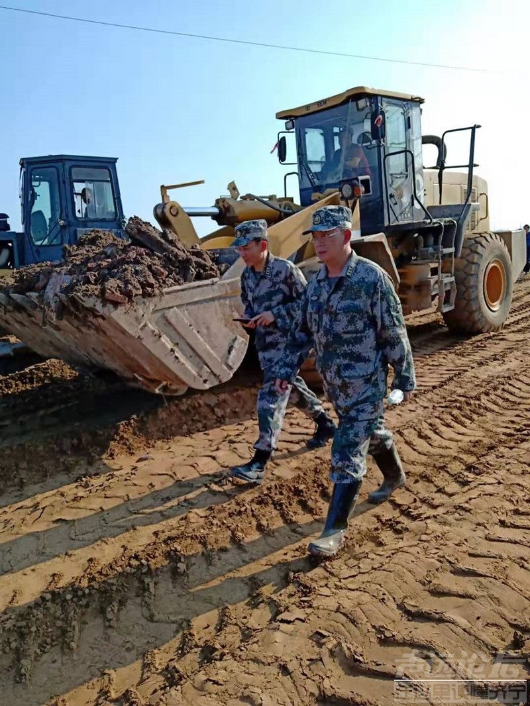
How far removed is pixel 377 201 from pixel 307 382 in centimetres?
257

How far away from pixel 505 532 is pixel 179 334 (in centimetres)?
249

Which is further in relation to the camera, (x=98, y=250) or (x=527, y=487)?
(x=98, y=250)

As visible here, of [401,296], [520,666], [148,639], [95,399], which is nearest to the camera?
[520,666]

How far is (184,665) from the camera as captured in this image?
8.11 feet

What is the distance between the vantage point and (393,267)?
20.3 feet

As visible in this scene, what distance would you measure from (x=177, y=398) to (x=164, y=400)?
109 mm

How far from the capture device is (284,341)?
4.00 m

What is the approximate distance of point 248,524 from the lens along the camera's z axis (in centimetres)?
350

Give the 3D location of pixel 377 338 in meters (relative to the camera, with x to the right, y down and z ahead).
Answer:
(0.58, -0.07, 3.09)

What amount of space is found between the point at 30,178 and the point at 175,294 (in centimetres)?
549

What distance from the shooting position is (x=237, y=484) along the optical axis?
397 centimetres

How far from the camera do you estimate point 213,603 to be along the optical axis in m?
2.87

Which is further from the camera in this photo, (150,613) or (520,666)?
(150,613)

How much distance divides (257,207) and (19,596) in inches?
199

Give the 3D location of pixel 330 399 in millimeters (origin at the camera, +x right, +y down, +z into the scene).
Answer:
(351, 245, 3232)

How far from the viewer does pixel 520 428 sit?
4.75 meters

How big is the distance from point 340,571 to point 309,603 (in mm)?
306

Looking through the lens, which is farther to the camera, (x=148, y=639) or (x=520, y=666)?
(x=148, y=639)

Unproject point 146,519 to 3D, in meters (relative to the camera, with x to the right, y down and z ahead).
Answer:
(-0.71, 1.00, 3.64)

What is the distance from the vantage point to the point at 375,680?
7.40ft

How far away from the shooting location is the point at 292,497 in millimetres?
3795

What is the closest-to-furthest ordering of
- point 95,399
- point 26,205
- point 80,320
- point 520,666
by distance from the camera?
point 520,666 < point 80,320 < point 95,399 < point 26,205
